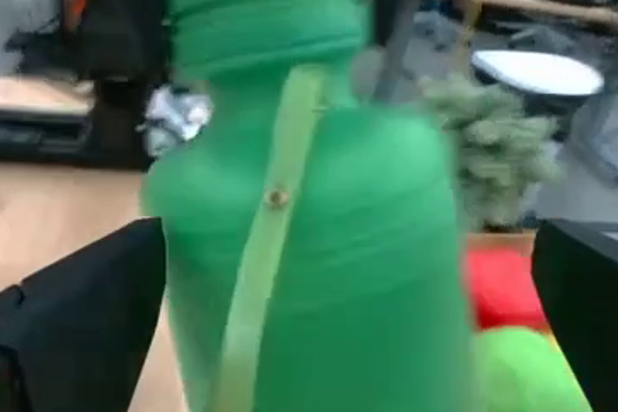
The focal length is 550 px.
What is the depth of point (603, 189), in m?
2.543
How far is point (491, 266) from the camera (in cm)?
38.9
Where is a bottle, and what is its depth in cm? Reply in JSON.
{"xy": [365, 368], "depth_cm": 11.1}
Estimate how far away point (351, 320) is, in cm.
10.9
